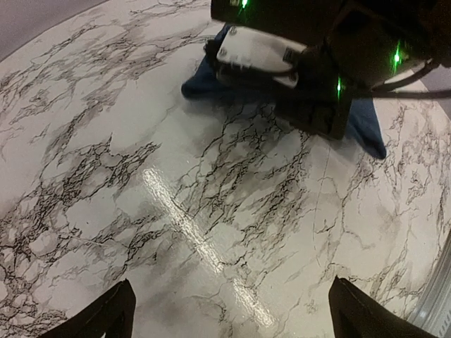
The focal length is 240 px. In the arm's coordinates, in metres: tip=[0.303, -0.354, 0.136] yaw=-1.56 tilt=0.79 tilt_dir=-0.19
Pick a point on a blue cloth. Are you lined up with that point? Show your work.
Blue cloth: at (202, 86)
Spot straight below the gripper: (206, 274)
Offset right in the image: about -0.010 m
Offset up in the image: about 0.198 m
Image right, in the arm's axes = (cos(yaw), sin(yaw)) = (cos(-1.56), sin(-1.56)) = (0.011, -1.000)
Image up, in the arm's axes = (-sin(yaw), cos(yaw)) = (1.000, 0.011)
Move = offset right * image right + offset up * image up = -0.010 * (0.011, -1.000) + 0.198 * (1.000, 0.011) = (0.198, 0.012) m
Goal = tip + move = (0.303, -0.354) + (0.198, 0.012) = (0.501, -0.342) m
Length of the move = sqrt(0.198^2 + 0.012^2) = 0.198 m
Lined up (within 0.02 m)? 0.198 >= 0.02, so no
